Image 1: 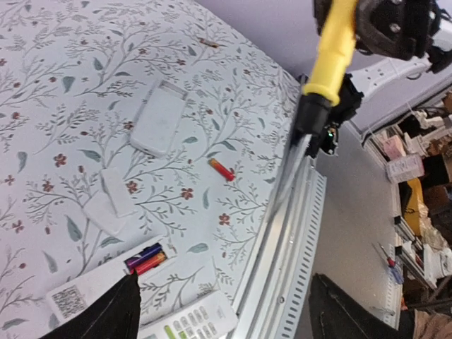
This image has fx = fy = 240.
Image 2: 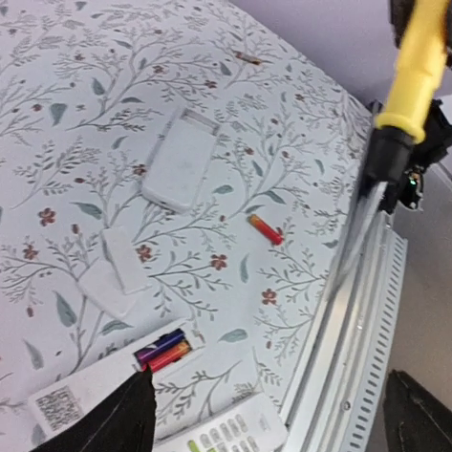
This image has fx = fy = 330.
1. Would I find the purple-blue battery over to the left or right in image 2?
left
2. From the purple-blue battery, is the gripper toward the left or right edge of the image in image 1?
right
